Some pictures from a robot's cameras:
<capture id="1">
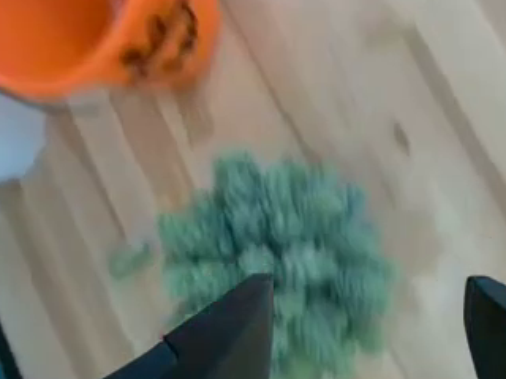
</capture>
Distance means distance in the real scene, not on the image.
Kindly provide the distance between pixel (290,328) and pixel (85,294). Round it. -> 29 cm
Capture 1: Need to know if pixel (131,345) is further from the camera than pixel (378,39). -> yes
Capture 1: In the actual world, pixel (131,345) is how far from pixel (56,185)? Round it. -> 17 cm
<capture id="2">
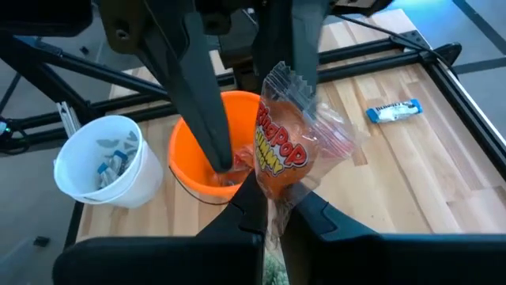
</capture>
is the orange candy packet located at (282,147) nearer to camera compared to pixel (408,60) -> yes
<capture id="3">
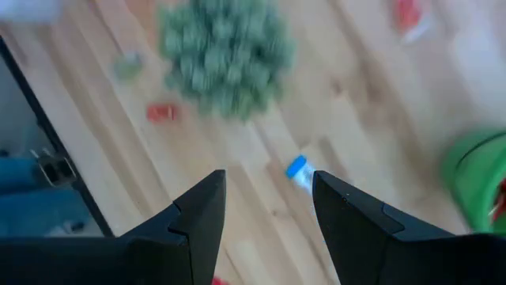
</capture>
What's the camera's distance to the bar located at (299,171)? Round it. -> 36 cm
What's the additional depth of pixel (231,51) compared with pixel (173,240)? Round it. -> 18 cm
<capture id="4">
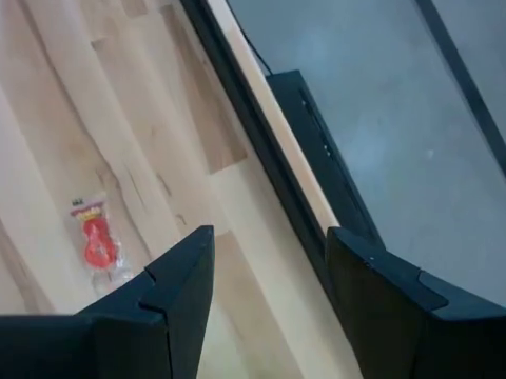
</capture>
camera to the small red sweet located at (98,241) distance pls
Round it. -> 30 cm
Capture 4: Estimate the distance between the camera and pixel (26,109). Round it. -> 30 cm
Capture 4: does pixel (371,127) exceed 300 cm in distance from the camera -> no
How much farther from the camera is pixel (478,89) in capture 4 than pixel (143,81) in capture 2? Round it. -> 90 cm
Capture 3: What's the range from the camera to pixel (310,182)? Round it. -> 36 cm
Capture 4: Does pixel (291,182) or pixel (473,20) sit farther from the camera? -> pixel (473,20)
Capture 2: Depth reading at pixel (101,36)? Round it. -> 228 cm
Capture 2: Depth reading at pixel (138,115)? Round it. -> 58 cm
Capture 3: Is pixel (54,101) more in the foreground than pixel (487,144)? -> no
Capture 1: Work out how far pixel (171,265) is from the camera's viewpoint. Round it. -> 30 cm
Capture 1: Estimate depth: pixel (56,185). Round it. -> 53 cm
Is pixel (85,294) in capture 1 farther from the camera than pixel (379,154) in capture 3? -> yes
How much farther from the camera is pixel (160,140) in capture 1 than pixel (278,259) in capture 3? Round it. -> 7 cm
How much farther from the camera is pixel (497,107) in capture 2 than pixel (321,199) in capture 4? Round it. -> 103 cm
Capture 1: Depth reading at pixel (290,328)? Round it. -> 27 cm
